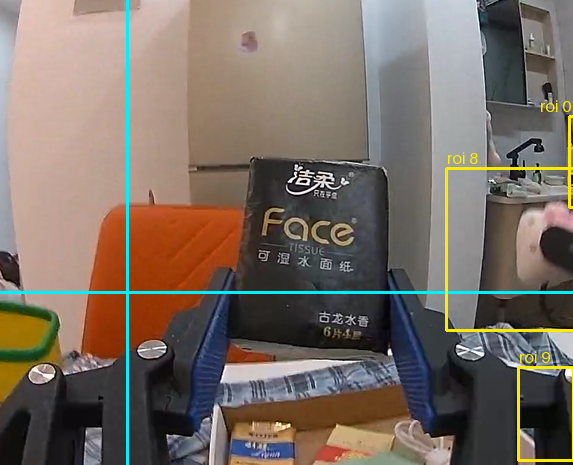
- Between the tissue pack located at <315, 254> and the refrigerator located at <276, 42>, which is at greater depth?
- the refrigerator
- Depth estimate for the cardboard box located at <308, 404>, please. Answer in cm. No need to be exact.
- 35 cm
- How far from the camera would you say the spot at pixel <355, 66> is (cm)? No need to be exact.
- 103 cm
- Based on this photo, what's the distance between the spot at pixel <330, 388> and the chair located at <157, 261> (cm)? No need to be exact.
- 39 cm
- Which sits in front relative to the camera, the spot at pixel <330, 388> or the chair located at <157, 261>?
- the spot at pixel <330, 388>
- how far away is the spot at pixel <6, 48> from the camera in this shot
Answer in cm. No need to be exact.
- 239 cm
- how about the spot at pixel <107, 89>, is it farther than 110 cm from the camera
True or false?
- true
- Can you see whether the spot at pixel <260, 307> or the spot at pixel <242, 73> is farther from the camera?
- the spot at pixel <242, 73>
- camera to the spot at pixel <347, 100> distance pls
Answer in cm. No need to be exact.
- 105 cm
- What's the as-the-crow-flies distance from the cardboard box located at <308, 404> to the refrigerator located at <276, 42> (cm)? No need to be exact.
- 95 cm
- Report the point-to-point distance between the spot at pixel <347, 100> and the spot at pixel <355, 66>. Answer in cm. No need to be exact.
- 11 cm
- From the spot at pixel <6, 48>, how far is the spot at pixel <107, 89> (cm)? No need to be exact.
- 218 cm
